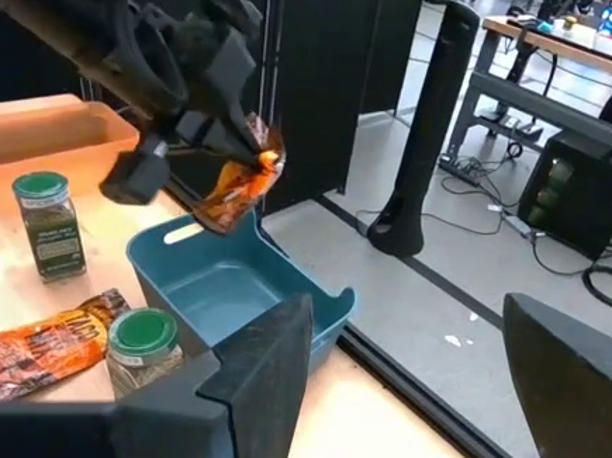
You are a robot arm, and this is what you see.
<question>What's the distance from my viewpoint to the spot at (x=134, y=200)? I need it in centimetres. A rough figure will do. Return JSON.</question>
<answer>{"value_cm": 32}</answer>
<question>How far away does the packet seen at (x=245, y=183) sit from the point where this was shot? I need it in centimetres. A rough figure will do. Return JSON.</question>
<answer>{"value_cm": 40}</answer>
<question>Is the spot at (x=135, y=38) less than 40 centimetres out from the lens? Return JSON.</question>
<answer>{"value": true}</answer>
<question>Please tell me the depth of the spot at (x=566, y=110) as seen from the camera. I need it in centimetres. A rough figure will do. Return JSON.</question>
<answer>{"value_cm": 220}</answer>
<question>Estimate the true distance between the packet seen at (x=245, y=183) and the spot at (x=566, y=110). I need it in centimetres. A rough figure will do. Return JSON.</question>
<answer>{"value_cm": 235}</answer>
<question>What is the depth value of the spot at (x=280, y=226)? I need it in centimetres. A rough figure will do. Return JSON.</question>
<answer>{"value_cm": 203}</answer>
